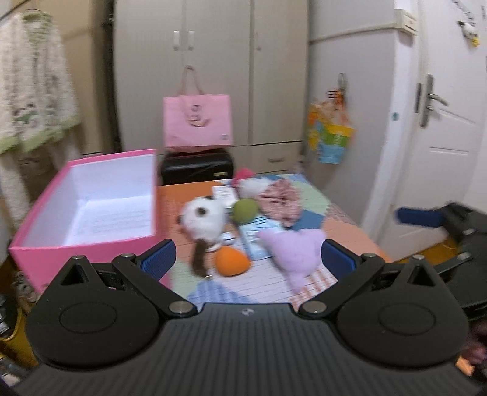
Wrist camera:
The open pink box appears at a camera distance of 16.0 inches.
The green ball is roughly 2.0 inches across.
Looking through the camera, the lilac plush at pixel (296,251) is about 11.9 inches away.
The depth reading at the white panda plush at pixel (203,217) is 13.3 inches.
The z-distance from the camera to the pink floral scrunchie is 15.9 inches.
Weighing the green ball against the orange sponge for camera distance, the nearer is the orange sponge.
